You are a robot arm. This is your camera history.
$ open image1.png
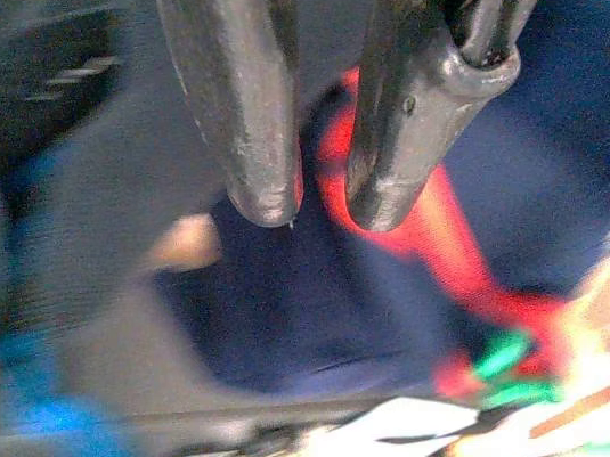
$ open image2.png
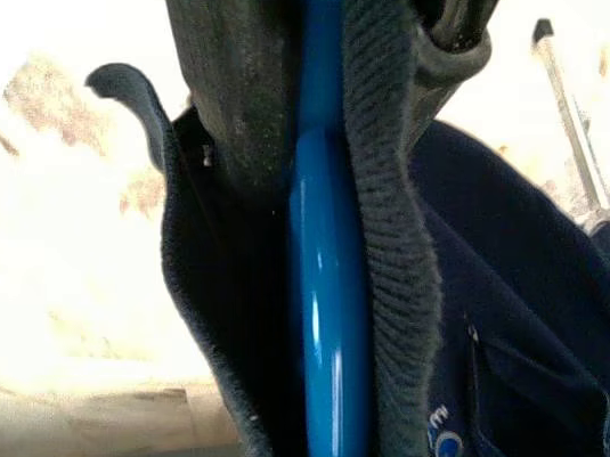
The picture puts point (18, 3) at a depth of 62.3 centimetres.
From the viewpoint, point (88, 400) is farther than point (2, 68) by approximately 42.7 centimetres.
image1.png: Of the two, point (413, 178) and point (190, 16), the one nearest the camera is point (190, 16).
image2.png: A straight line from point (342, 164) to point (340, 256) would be 1.3 centimetres long.
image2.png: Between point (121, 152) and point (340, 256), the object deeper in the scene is point (121, 152).
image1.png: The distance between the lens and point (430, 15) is 5.9 centimetres.
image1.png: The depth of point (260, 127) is 6.7 centimetres.
